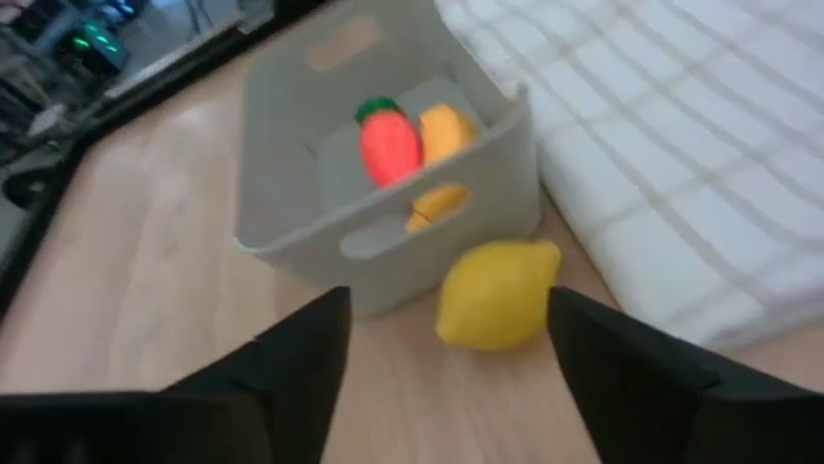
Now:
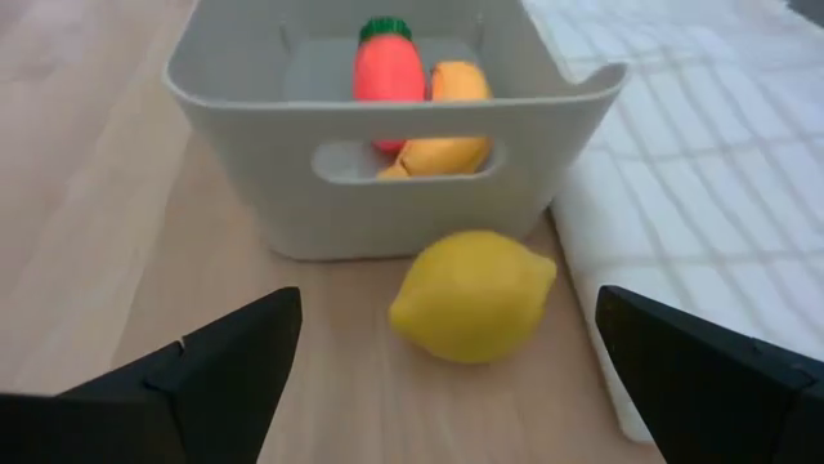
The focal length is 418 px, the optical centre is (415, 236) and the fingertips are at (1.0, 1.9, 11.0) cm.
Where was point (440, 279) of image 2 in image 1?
[463, 296]
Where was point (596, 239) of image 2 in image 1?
[585, 208]
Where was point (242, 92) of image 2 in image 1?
[292, 214]
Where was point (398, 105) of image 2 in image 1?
[389, 187]
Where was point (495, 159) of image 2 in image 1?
[467, 196]
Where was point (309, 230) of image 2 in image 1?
[368, 292]
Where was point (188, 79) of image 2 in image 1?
[254, 230]
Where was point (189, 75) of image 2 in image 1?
[254, 226]
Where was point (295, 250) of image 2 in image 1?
[368, 309]
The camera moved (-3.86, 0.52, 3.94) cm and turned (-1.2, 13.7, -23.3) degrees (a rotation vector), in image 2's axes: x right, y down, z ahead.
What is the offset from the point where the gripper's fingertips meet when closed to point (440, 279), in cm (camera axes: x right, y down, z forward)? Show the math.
In image 1: (463, 296)
Lens distortion: small
Without the rotation = (463, 296) rotated by (1.2, -13.7, 23.3) degrees = (339, 282)
Parallax in x = 339 - 440 = -101 px
Pixels from centre = 339 - 415 = -76 px
Depth = (focal length * move right - pixels from centre * move ahead) / parallax = (418 * (-3.86) - (-76) * 3.94) / (-101) = (-1613.48 - (-299.44)) / (-101) = -1314.04 / (-101) = 13.0 cm
Right of the camera = (x - centre x) * depth / focal length = (440 - 415) * 13.0 / 418 = 0.8 cm
Down from the camera = (y - centre y) * depth / focal length = (279 - 236) * 13.0 / 418 = 1.3 cm
From the fingertips = (right, down, depth) - fingertips = (0.8, 1.3, 13.0) - (1.0, 1.9, 11.0) = (-0.2, -0.6, 2.0) cm
Between the fingers? no
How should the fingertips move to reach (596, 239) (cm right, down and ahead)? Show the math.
In image 1: (585, 208)
Lens distortion: small
Without the rotation = (585, 208) rotated by (1.2, -13.7, 23.3) degrees = (479, 247)
Parallax in x = 479 - 596 = -117 px
Pixels from centre = 479 - 415 = 64 px
Depth = (focal length * move right - pixels from centre * move ahead) / parallax = (418 * (-3.86) - 64 * 3.94) / (-117) = (-1613.48 - 252.16) / (-117) = -1865.64 / (-117) = 15.9 cm
Right of the camera = (x - centre x) * depth / focal length = (596 - 415) * 15.9 / 418 = 6.9 cm
Down from the camera = (y - centre y) * depth / focal length = (239 - 236) * 15.9 / 418 = 0.1 cm
From the fingertips = (right, down, depth) - fingertips = (6.9, 0.1, 15.9) - (1.0, 1.9, 11.0) = (5.9, -1.8, 4.9) cm
Between the fingers? no
